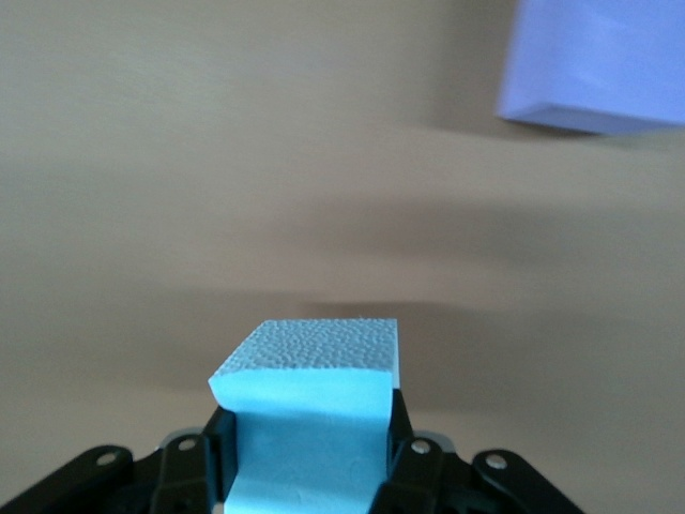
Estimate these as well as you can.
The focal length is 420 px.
Give me the depth of the spot at pixel (16, 199). Measure in cm.
23.0 cm
Work out how far the blue block @ (311, 411) is from the camera's viewpoint. Measure in cm.
13.2 cm
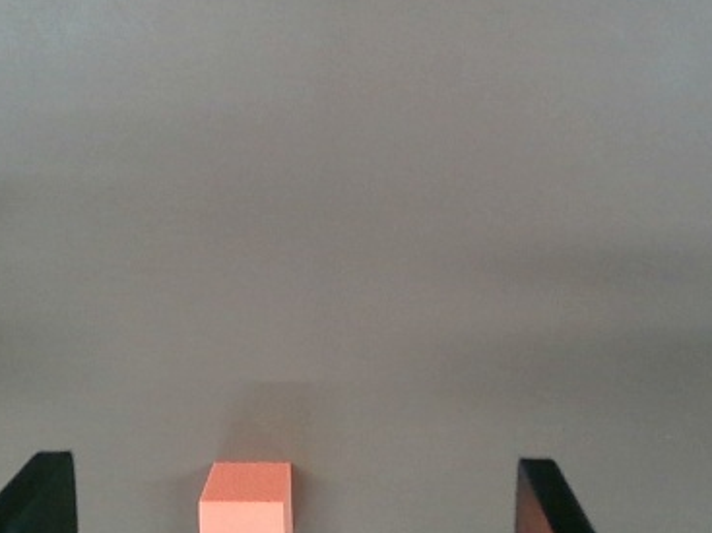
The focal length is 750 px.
Give me the depth of the spot at pixel (416, 258). Measure in cm.
56.1 cm
Work out how far the orange block @ (249, 522) is from the camera's viewpoint. Measure in cm.
54.7 cm
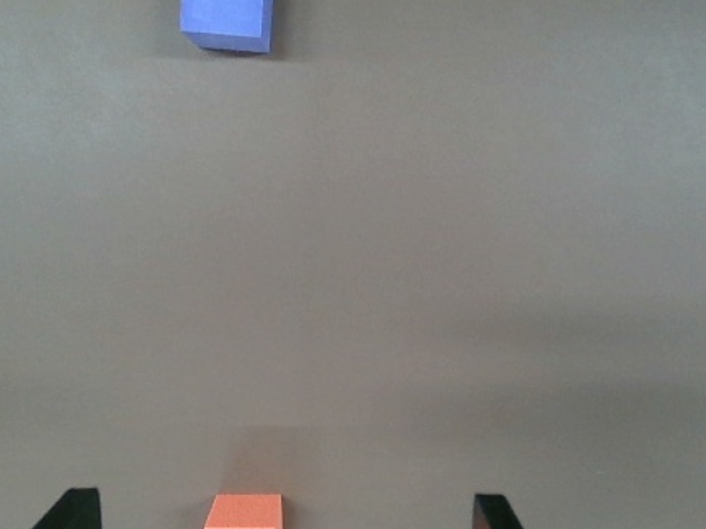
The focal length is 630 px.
Give me the depth of the spot at pixel (373, 17). Measure in cm.
52.1 cm
Work out how far the spot at pixel (324, 137) is from the camera's viewpoint. Measure in cm.
53.3 cm
